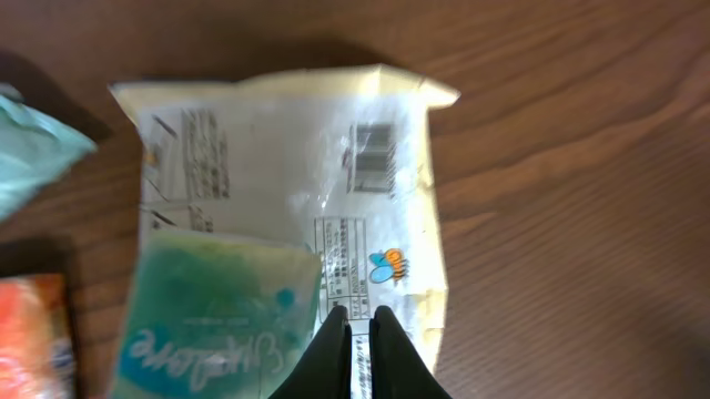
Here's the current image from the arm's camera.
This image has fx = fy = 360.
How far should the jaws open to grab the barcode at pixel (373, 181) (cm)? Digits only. 1.3
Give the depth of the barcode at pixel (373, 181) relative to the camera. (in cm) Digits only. 13.0
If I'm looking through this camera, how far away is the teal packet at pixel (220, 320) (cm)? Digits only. 9.8
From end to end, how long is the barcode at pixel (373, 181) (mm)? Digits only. 24
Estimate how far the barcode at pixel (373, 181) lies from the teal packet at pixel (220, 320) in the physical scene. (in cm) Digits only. 6.7
